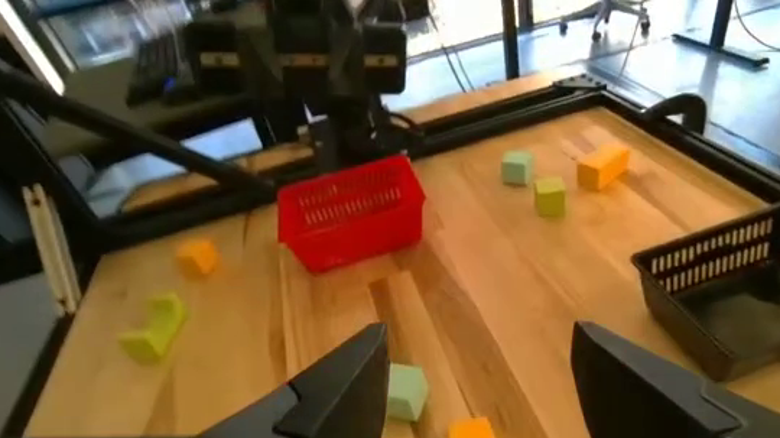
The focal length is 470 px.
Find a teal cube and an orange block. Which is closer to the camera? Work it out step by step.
Teal cube: at (406, 375), depth ≈ 35.7 cm
Orange block: at (601, 165), depth ≈ 52.5 cm
Depths: 35.7 < 52.5
Closer to the camera: teal cube
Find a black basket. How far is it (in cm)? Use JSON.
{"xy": [769, 284], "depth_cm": 39.6}
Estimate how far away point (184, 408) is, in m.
0.391
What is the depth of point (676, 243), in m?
0.374
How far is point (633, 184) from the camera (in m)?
0.537
